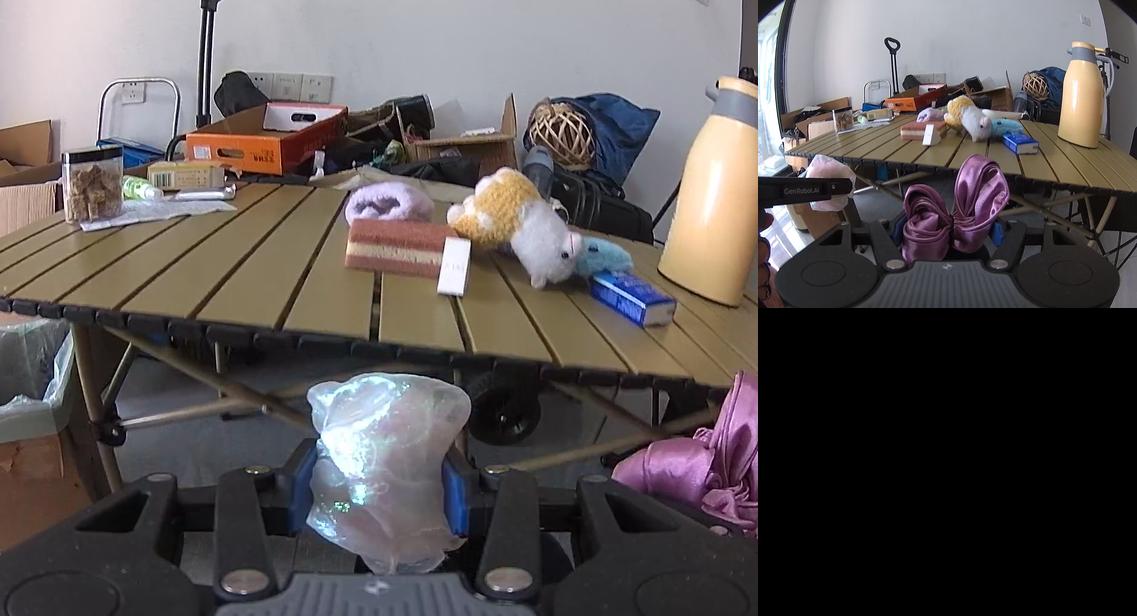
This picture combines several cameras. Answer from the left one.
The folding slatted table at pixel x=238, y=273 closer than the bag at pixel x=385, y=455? no
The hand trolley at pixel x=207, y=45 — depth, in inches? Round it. around 36 inches
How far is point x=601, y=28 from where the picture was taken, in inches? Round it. around 43 inches
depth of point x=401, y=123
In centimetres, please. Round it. around 98 centimetres
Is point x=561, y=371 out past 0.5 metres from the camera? no
